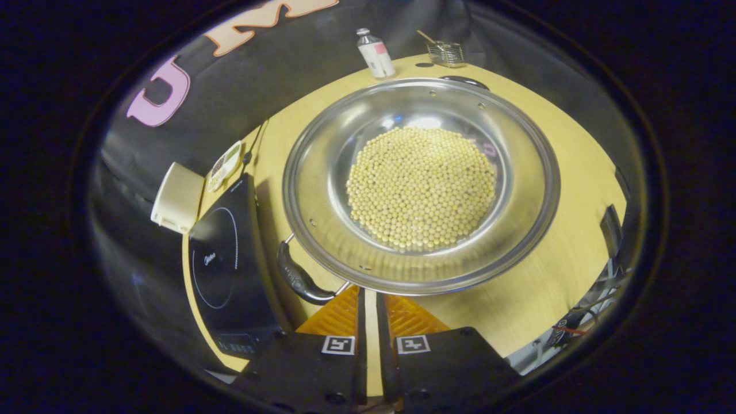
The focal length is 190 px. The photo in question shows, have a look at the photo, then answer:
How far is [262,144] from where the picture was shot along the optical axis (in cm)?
41.7

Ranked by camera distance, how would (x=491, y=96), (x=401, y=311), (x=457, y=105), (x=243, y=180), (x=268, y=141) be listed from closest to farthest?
(x=401, y=311)
(x=491, y=96)
(x=457, y=105)
(x=243, y=180)
(x=268, y=141)

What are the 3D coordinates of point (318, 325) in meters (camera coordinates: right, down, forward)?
(-0.028, 0.071, 0.083)

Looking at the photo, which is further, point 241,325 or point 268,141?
point 268,141

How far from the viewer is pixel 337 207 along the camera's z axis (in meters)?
0.218

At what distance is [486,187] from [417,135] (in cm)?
11.6

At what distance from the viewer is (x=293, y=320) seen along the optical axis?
8.11 inches

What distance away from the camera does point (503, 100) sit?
0.137 metres

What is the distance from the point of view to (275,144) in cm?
39.2

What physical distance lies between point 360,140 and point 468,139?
0.477ft

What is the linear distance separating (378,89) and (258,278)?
1.049 ft

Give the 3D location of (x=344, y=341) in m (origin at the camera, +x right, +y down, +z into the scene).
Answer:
(-0.011, 0.065, 0.063)

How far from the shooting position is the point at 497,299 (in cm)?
14.5

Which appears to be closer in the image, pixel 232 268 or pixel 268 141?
pixel 232 268

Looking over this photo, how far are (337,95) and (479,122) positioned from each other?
1.195 ft

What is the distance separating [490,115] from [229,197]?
0.437 meters

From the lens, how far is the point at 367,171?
0.230 metres

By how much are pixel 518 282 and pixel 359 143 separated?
28.3cm

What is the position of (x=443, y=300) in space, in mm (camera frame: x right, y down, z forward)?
(79, 107, 166)

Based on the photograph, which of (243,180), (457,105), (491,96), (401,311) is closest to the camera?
(401,311)

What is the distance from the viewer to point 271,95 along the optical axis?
402mm

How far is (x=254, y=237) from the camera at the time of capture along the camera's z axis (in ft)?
0.722
